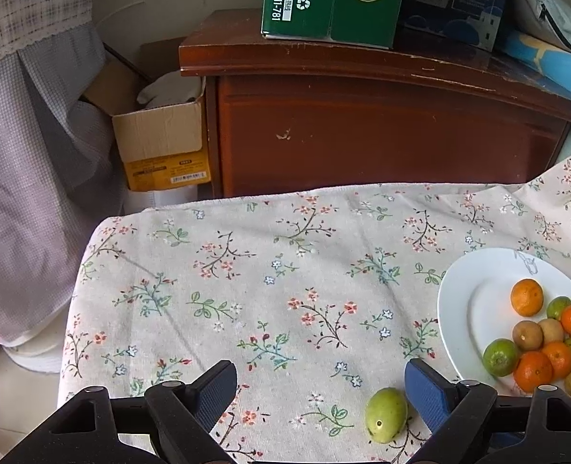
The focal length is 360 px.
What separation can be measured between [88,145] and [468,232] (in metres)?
0.475

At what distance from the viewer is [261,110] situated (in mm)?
326

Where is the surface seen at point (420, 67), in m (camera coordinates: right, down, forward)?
(0.119, -0.157, 0.290)

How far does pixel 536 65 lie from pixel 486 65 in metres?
0.198

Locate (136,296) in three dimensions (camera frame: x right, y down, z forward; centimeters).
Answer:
(-12.6, 5.0, 27.8)

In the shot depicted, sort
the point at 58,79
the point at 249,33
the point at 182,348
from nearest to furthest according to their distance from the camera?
the point at 182,348, the point at 249,33, the point at 58,79

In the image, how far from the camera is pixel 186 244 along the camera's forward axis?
12.84 inches

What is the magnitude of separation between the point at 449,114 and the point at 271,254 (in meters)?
0.241

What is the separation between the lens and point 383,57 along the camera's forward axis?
0.283 meters

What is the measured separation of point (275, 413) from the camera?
0.212 meters

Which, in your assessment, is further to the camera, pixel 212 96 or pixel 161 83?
pixel 161 83

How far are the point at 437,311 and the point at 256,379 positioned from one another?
162 mm

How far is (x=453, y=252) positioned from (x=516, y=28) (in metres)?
0.484

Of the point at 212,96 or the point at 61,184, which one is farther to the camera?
the point at 61,184

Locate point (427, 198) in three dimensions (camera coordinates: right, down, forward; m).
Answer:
(0.164, -0.043, 0.392)

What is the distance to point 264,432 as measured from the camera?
0.202 m

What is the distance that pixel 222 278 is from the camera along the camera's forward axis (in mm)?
298

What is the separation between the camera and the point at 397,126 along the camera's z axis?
35.0cm

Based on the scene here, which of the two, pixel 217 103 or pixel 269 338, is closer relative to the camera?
pixel 269 338

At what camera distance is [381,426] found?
188mm

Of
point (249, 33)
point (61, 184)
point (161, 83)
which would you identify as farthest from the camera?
point (161, 83)

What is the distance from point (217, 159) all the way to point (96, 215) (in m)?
0.245

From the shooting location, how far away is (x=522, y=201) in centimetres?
40.7
